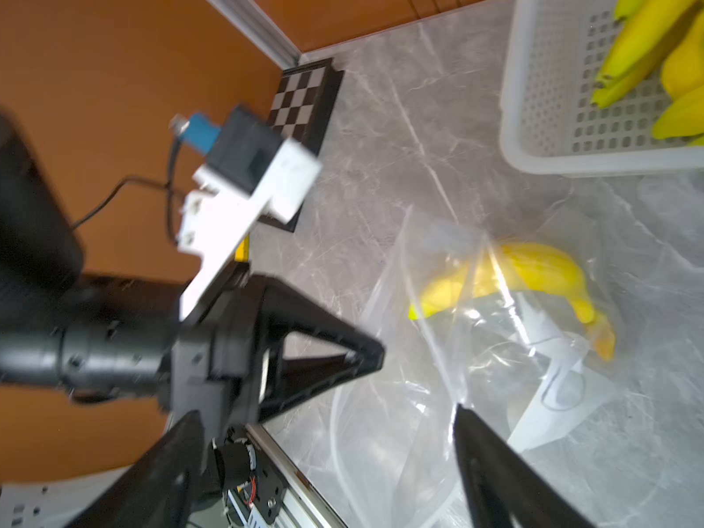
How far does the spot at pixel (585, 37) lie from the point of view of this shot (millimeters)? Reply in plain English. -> It's roughly 351 millimetres from the lens.
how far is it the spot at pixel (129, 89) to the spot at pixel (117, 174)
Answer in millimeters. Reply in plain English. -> Just about 147 millimetres.
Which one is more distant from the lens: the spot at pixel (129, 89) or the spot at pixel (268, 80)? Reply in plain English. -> the spot at pixel (268, 80)
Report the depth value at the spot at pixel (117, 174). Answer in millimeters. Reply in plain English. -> 525 millimetres or so.
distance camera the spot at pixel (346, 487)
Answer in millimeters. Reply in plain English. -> Around 415 millimetres.
